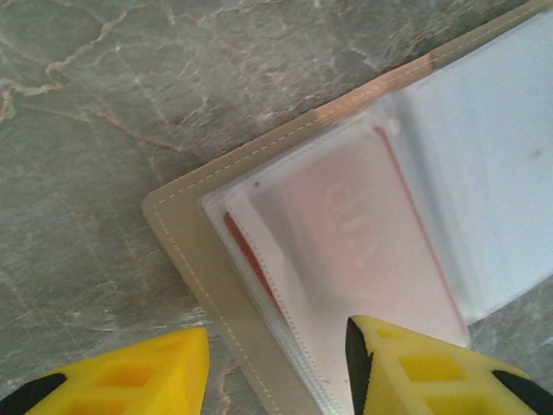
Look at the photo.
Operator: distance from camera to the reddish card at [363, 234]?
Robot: 4.4 inches.
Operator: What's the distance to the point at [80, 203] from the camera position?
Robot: 3.8 inches.
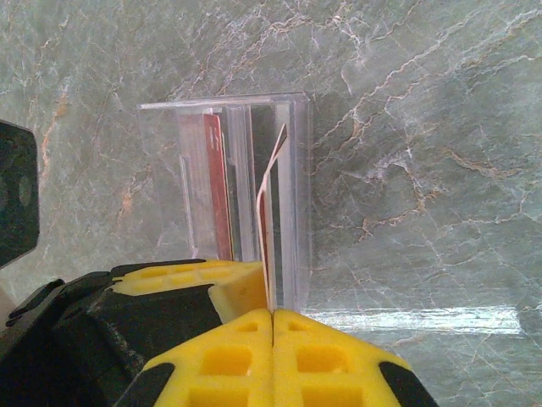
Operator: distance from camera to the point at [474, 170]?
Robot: 5.7 inches.
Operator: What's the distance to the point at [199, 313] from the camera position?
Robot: 4.1 inches.
